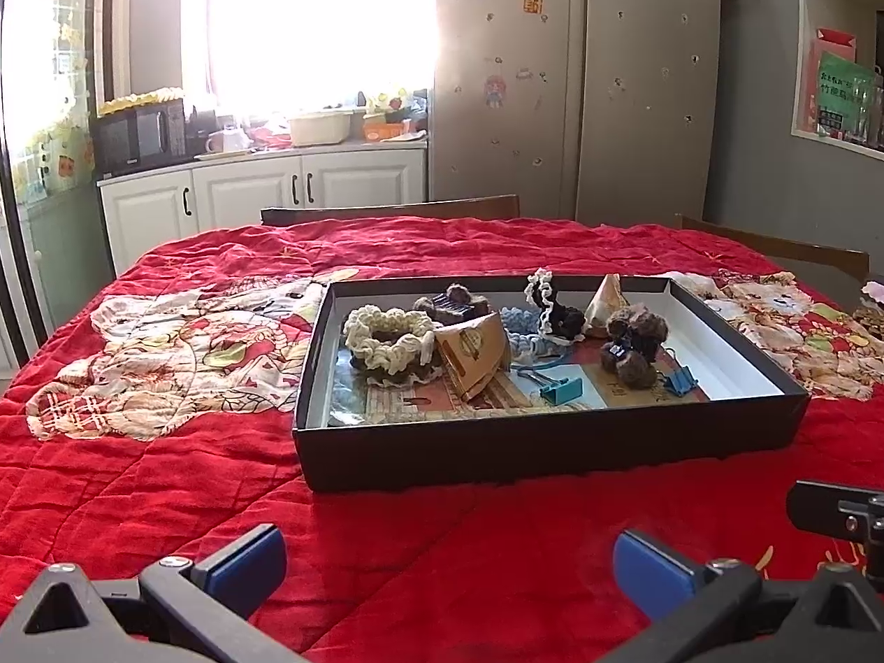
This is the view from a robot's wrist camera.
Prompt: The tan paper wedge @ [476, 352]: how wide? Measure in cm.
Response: 4.3 cm

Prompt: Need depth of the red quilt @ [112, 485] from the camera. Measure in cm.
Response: 26.9 cm

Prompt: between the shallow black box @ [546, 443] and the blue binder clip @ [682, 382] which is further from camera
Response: the blue binder clip

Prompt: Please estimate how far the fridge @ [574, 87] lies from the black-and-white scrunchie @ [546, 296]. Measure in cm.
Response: 133.5 cm

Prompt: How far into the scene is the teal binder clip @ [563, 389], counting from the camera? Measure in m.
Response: 0.338 m

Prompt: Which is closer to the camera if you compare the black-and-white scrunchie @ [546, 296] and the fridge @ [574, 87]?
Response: the black-and-white scrunchie

